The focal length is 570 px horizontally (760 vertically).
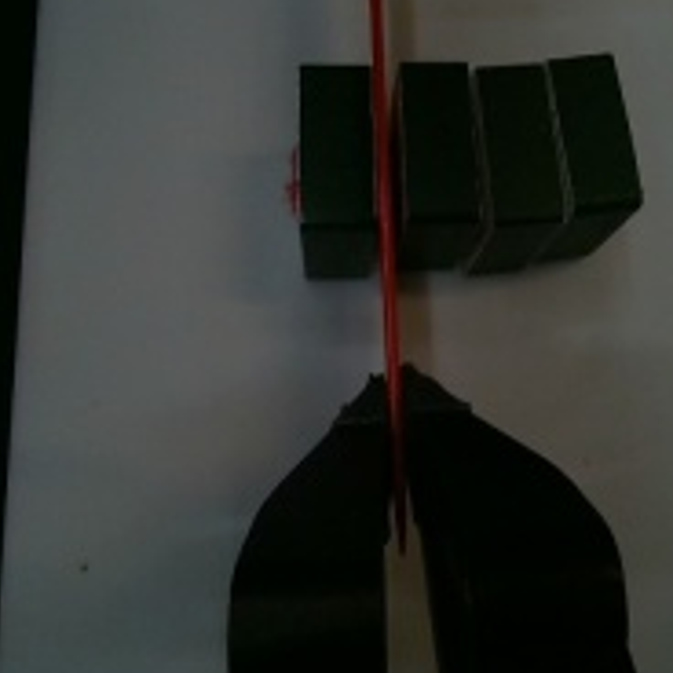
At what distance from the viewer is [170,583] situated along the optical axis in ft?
0.528

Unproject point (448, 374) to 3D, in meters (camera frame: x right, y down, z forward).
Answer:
(0.034, 0.009, 0.169)

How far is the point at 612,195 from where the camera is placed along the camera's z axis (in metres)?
0.139

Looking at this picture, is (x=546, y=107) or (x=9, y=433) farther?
(x=9, y=433)

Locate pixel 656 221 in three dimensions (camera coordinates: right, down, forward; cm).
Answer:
(10.6, -2.9, 17.7)

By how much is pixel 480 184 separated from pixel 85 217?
122 mm

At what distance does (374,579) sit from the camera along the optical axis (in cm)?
7.3

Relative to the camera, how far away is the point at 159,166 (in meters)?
0.184

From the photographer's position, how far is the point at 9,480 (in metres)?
0.168

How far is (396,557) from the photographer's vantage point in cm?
16.1

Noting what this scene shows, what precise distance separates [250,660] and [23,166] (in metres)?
0.164

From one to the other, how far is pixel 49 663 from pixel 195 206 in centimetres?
10.4

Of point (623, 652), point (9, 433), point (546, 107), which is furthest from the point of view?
point (9, 433)

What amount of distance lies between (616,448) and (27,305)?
18.1 centimetres

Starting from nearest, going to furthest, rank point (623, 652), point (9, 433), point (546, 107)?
1. point (623, 652)
2. point (546, 107)
3. point (9, 433)

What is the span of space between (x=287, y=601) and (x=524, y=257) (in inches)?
4.56

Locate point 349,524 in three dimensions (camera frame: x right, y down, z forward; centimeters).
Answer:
(0.2, 2.0, 8.1)

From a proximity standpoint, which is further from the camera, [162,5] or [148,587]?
[162,5]

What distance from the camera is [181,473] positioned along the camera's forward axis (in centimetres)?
16.6

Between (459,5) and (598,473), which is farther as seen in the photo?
(459,5)

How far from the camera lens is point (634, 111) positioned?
7.25 inches

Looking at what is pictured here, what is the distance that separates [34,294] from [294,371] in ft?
0.266

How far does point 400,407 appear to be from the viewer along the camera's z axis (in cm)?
12.1
